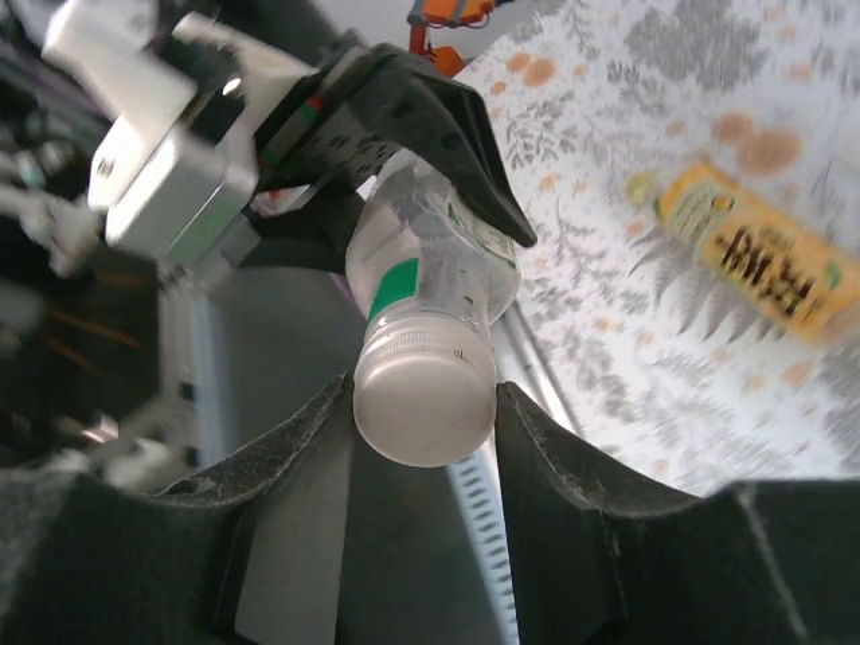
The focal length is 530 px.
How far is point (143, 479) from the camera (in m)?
0.785
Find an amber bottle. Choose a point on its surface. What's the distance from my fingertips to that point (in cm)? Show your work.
Where the fingertips would meet: at (426, 388), depth: about 14.9 cm
Amber bottle: at (753, 255), depth: about 37.3 cm
Forward = object depth - fingertip depth = 37.3 - 14.9 = 22.4 cm
Right of the fingertips: about 23.0 cm
Down from the fingertips: about -6.5 cm
Total distance = sqrt(forward^2 + right^2 + down^2) = sqrt(22.4^2 + 23.0^2 + (-6.5)^2) = 32.8 cm
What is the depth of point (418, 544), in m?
0.519
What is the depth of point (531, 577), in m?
0.083
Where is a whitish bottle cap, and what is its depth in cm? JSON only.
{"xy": [423, 417], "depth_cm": 14.0}
